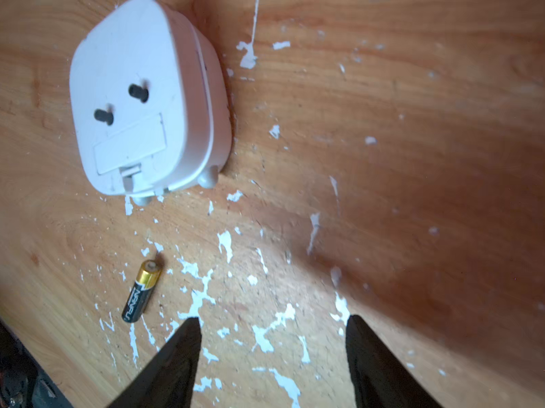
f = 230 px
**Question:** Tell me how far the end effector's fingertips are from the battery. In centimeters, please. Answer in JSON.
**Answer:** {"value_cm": 12.5}

